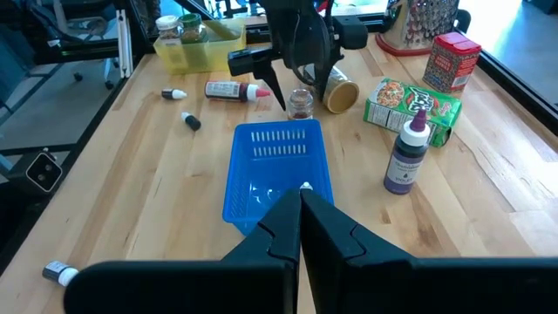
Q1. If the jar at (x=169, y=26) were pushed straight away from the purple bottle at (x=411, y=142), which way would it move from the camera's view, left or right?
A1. left

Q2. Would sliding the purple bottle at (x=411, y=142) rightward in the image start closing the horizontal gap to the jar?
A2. no

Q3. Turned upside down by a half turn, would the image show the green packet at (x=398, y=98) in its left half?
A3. yes

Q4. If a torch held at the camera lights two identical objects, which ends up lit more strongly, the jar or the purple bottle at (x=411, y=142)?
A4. the purple bottle

